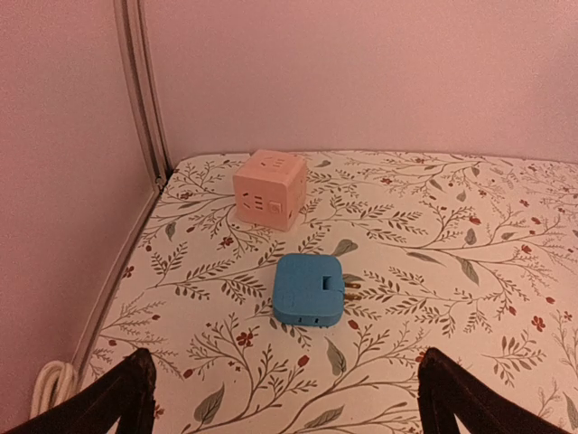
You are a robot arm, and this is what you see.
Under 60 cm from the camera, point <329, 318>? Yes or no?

yes

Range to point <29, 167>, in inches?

7.9 in

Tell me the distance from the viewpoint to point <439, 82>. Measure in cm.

39.0 cm

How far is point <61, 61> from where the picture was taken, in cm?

22.6 cm

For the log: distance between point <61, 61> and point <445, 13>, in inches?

18.6 in

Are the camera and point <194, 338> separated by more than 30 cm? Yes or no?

no

